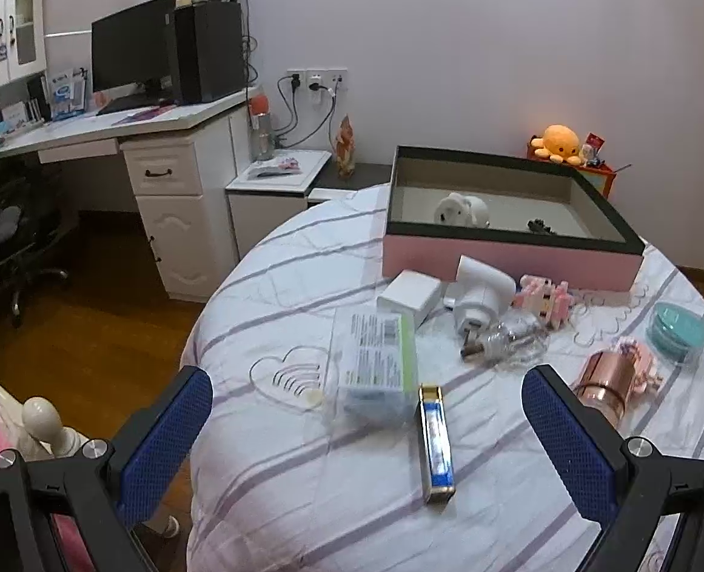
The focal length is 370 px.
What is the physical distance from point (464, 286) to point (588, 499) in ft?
0.79

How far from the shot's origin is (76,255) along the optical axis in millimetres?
1692

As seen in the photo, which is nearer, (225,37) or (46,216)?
(225,37)

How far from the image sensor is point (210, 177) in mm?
1130

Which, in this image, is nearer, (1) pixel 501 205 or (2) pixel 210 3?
(1) pixel 501 205

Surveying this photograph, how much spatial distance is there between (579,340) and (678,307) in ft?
0.42

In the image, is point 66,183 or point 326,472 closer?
point 326,472

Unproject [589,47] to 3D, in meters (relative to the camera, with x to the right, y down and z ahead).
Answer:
(0.919, -0.909, 1.009)

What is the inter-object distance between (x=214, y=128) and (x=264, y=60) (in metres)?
0.44

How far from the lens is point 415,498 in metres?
0.19

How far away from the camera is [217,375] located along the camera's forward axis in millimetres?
266

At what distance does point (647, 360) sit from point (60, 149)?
1699 millimetres

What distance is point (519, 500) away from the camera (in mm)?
184

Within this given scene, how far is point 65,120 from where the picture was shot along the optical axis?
1.35 metres

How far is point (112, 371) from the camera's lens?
1.12 m

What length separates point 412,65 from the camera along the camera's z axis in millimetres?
1218

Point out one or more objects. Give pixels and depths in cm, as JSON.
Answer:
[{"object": "monitor", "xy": [134, 43], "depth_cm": 112.2}, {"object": "round table", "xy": [313, 546], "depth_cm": 17.3}, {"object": "printed label", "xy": [373, 365], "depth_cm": 23.7}]

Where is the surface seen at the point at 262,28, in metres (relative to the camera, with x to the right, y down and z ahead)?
(-0.369, -1.014, 1.201)
